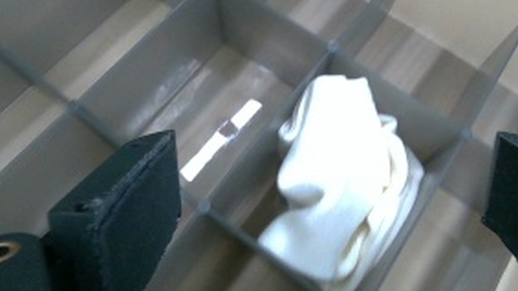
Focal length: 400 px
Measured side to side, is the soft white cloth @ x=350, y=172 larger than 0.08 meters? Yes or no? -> No
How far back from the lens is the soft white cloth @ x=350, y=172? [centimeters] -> 14.2
